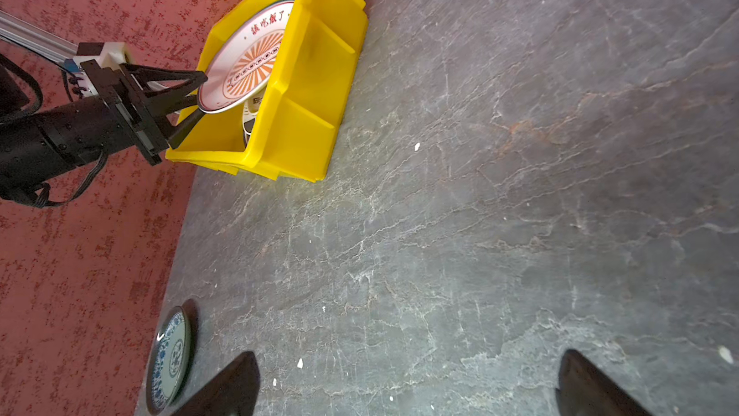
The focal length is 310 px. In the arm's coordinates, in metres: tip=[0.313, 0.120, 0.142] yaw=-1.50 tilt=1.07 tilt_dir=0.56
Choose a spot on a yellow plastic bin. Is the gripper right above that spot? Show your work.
Yellow plastic bin: at (291, 143)
Going straight down, the gripper lands at: (538, 355)
Offset right in the image: about -0.205 m
Offset up in the image: about 0.193 m
Image right, in the arm's axes = (cos(yaw), sin(yaw)) = (cos(-1.50), sin(-1.50)) = (0.071, -0.997)
Image up, in the arm's axes = (-sin(yaw), cos(yaw)) = (0.997, 0.071)
Move = offset right * image right + offset up * image up = -0.205 * (0.071, -0.997) + 0.193 * (0.997, 0.071) = (0.178, 0.218) m
Goal = tip + move = (0.313, 0.120) + (0.178, 0.218) = (0.491, 0.338) m
Distance to move = sqrt(0.178^2 + 0.218^2) = 0.281 m
Lined up (within 0.02 m)? 0.281 >= 0.02, so no
